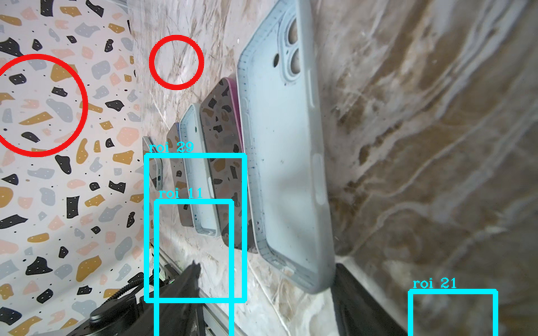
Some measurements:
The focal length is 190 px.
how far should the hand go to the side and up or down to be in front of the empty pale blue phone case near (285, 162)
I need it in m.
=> right by 0.015, up by 0.033
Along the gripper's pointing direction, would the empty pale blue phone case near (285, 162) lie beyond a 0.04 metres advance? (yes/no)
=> yes
